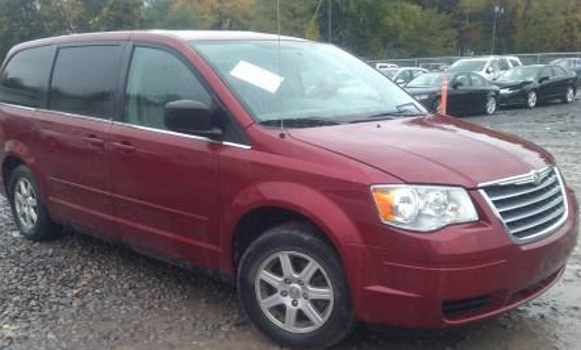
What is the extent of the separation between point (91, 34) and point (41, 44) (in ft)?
2.62

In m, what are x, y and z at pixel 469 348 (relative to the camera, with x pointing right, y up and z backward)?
(1.02, -0.98, -3.63)

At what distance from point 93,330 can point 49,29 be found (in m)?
50.4

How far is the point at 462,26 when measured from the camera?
2588 inches

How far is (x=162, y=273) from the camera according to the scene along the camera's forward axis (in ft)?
15.9

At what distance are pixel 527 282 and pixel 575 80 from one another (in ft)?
71.3

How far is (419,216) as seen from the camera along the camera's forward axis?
310 cm

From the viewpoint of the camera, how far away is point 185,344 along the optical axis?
12.1ft

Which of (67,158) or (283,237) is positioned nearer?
(283,237)

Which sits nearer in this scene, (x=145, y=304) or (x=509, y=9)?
(x=145, y=304)

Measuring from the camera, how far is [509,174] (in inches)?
132

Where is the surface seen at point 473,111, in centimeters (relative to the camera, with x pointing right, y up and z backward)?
(545, 190, -1890)

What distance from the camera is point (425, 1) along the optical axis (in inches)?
2544

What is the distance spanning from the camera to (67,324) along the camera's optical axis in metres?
3.93

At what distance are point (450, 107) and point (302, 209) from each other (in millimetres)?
15786

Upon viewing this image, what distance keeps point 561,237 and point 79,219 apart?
347 centimetres

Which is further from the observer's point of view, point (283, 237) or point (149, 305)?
point (149, 305)

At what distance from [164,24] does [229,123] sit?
43.6 m

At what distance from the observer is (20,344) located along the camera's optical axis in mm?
3663

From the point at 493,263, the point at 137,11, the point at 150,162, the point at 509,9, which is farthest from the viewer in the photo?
the point at 509,9

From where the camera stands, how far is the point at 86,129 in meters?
4.64

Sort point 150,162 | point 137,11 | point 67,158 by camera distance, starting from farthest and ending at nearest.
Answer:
point 137,11
point 67,158
point 150,162

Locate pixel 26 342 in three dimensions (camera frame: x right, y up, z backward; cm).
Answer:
(-157, -100, -368)
